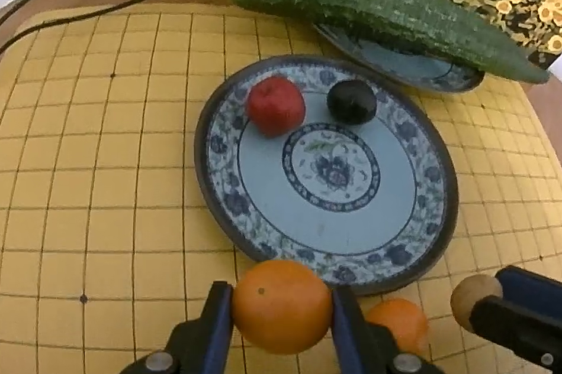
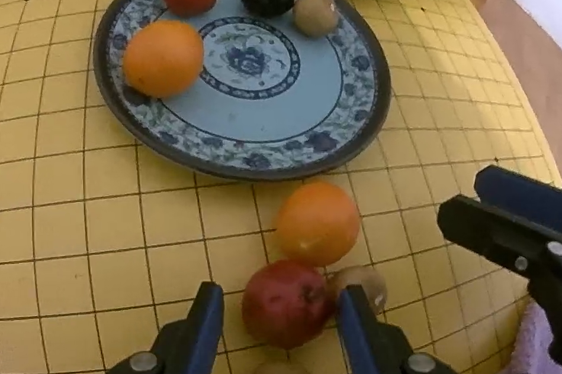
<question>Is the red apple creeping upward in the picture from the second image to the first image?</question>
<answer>Yes</answer>
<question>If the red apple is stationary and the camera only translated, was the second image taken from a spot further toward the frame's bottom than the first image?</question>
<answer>No</answer>
